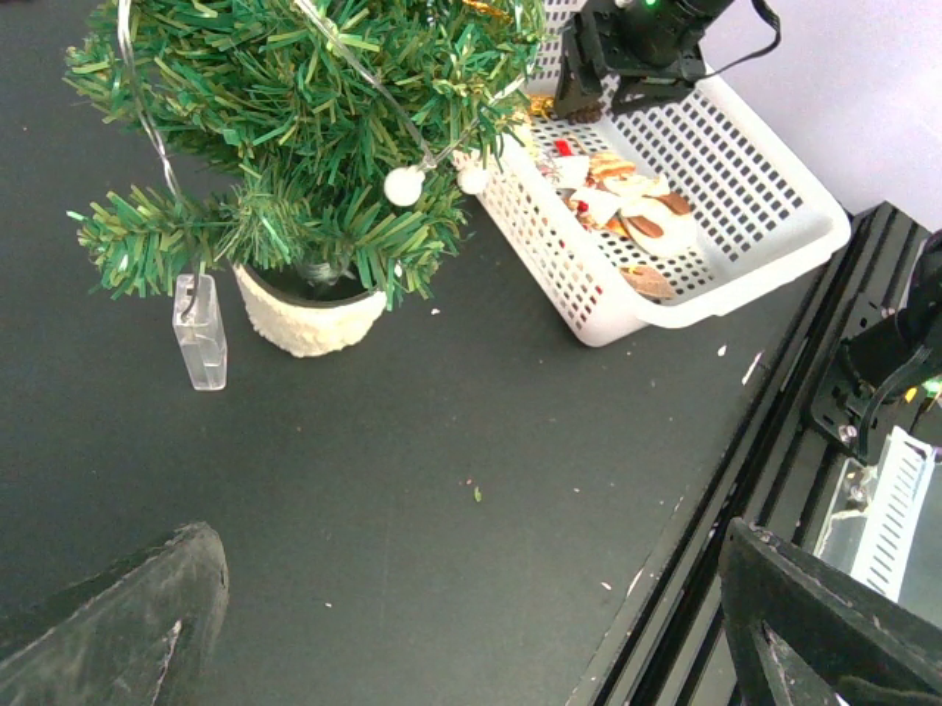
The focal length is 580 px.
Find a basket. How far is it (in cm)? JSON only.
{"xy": [770, 224], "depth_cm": 50.7}
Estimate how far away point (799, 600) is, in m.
0.072
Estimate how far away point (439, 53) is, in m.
0.190
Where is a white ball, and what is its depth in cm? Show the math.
Pixel: (404, 183)
Edges: (404, 168), (404, 206)
Apparent size = 206 - 168 = 38 px
Physical size ≈ 1.5 cm
Distance from the camera = focal length × physical size / apparent size = 580 × 1.5 / 38 = 22.9 cm
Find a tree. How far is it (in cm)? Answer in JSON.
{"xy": [246, 88], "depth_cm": 20.1}
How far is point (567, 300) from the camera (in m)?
0.422
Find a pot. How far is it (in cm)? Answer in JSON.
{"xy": [309, 330], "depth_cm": 34.3}
